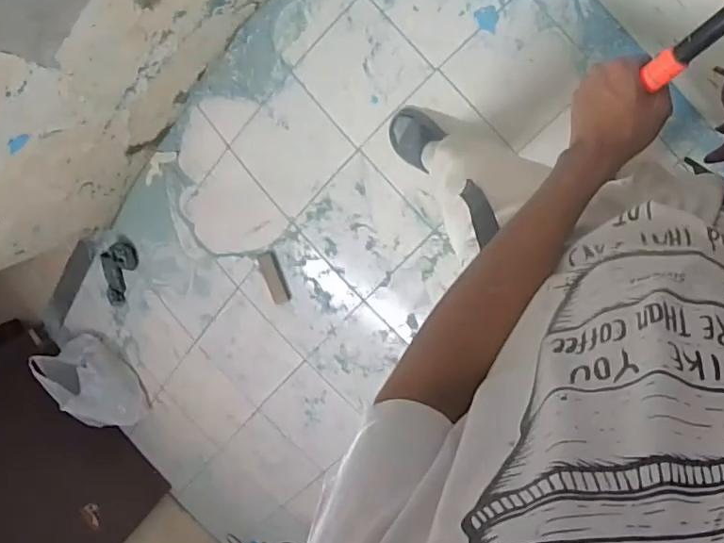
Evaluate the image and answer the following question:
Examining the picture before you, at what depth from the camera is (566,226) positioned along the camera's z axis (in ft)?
1.48

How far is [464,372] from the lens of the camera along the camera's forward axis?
1.383 ft

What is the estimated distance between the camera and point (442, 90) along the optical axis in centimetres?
148.2

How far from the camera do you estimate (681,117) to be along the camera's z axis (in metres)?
1.26

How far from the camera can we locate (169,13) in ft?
4.09

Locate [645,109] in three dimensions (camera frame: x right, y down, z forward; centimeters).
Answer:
(24.1, -14.1, 44.4)

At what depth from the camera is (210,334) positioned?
6.194 feet

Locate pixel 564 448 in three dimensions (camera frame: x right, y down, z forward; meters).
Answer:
(0.094, 0.090, 0.268)

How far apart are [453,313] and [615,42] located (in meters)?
1.18

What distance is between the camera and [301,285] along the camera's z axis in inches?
67.83

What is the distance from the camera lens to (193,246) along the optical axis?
1.83 metres

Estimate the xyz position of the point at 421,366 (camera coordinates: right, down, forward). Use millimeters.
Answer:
(42, 71, 434)

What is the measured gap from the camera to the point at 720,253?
14.58 inches
